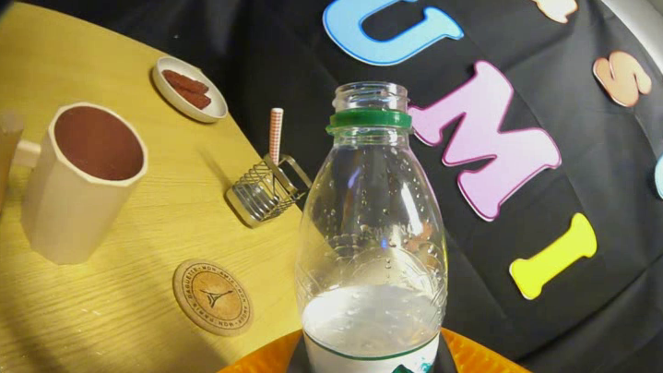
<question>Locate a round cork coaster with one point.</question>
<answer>(213, 298)</answer>
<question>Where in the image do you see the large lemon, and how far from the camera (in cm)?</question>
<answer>There isn't a large lemon in this view.</answer>
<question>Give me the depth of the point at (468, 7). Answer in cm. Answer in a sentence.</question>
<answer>From the viewpoint of this photo, the point at (468, 7) is 63 cm away.</answer>
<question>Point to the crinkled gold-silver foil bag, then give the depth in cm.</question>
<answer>There isn't a crinkled gold-silver foil bag in this view.</answer>
